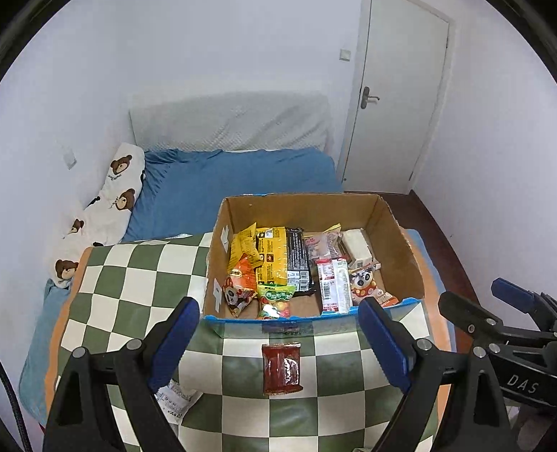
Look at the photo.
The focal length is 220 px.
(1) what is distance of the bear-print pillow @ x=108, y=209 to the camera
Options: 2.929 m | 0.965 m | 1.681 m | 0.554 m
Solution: 0.965 m
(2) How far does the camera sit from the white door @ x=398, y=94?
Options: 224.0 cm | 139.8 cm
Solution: 139.8 cm
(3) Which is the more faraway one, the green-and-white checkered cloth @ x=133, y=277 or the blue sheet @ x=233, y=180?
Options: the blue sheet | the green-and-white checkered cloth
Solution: the blue sheet
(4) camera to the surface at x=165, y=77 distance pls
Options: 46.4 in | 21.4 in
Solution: 46.4 in
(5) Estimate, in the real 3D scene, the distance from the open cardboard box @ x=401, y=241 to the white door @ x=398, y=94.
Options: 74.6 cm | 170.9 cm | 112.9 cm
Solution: 170.9 cm
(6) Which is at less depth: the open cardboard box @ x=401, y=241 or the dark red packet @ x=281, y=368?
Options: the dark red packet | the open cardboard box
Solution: the dark red packet
